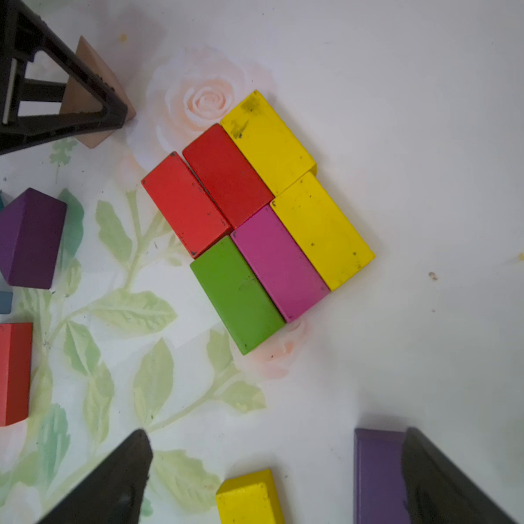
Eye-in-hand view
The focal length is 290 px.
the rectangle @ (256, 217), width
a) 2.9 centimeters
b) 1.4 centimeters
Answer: a
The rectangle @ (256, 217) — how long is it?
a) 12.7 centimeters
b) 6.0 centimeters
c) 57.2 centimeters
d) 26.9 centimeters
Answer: b
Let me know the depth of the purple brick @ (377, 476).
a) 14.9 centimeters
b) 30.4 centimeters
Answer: a
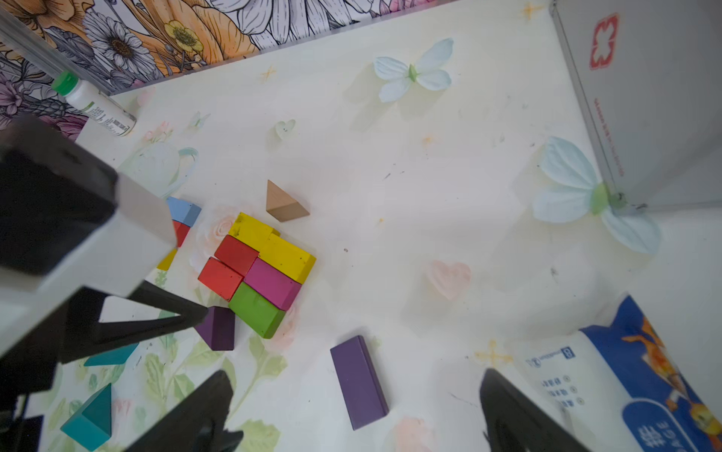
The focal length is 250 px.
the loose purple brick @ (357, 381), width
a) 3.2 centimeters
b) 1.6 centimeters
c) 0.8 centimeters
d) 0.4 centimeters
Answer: a
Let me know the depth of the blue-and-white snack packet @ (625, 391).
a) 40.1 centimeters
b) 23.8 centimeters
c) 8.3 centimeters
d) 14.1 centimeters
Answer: d
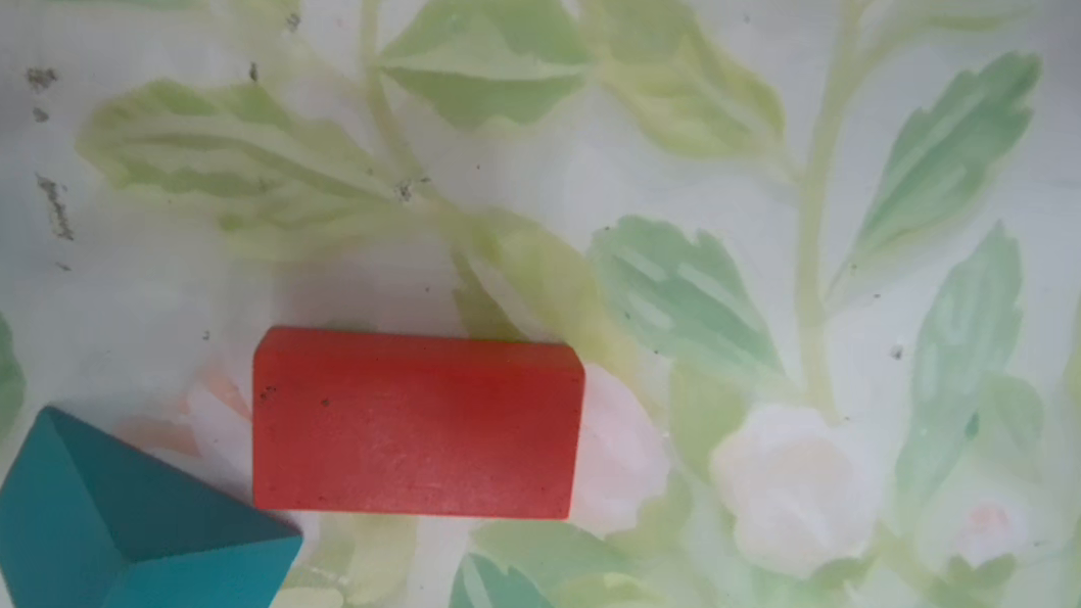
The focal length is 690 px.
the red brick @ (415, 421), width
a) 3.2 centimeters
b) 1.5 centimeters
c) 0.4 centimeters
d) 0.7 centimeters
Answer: a
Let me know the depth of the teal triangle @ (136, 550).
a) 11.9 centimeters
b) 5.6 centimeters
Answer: a
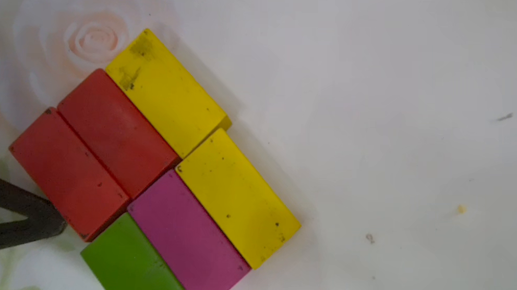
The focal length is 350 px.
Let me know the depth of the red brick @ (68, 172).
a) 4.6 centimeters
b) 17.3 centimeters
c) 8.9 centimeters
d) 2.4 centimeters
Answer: b
